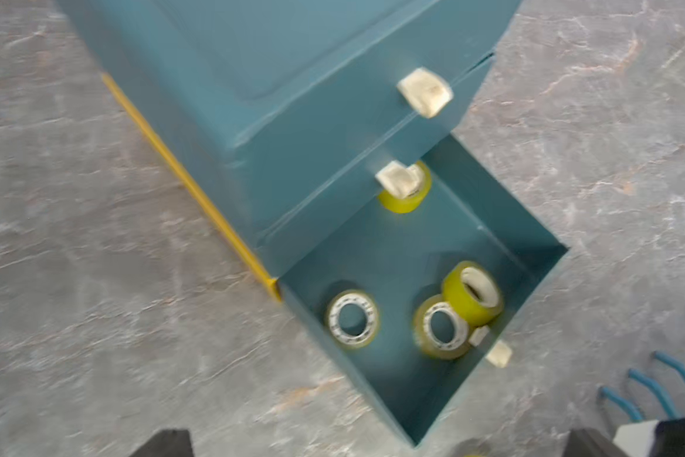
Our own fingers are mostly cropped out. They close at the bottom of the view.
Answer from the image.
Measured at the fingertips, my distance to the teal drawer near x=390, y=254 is 25.5 centimetres.
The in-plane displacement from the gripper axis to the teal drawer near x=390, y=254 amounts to 1.8 centimetres right and 9.0 centimetres down.
